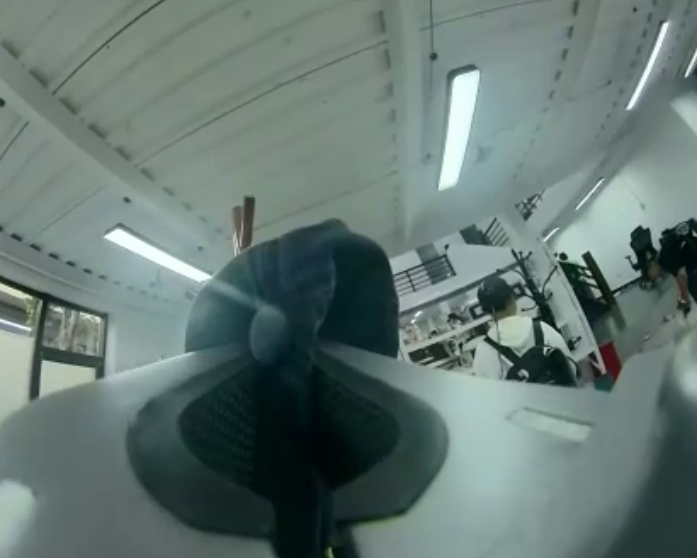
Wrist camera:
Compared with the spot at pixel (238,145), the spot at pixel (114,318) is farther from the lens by 4 feet.
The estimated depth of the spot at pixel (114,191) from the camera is 4 feet.
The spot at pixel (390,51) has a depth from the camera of 4 feet.
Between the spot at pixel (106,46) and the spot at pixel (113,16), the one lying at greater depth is the spot at pixel (106,46).
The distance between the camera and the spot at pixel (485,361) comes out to 4 feet.
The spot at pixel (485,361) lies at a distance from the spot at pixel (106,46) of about 8 feet.
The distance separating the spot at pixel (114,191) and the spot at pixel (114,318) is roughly 7 feet.
